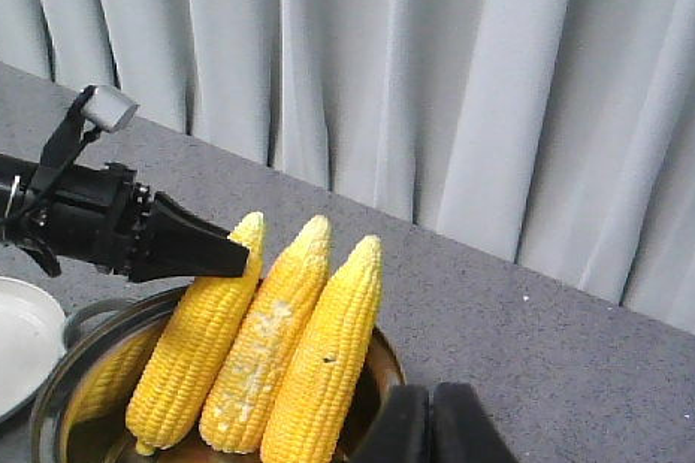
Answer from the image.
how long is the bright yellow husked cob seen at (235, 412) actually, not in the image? The real-world length of the bright yellow husked cob seen at (235, 412) comes to approximately 178 millimeters.
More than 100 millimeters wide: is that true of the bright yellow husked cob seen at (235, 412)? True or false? false
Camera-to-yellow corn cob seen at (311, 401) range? Along the camera's viewing axis, the yellow corn cob seen at (311, 401) is 498 millimeters out.
